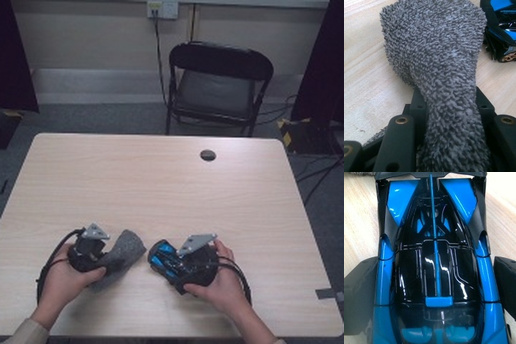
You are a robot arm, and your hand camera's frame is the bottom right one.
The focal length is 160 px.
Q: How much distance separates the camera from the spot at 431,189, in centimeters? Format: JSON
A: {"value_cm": 8.7}
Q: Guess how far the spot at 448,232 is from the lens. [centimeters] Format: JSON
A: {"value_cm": 8.2}
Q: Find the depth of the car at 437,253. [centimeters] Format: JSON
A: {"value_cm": 7.8}
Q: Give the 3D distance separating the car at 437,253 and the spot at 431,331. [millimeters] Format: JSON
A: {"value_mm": 35}
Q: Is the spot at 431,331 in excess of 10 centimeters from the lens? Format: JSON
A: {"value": false}
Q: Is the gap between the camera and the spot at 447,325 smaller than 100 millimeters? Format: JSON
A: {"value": true}
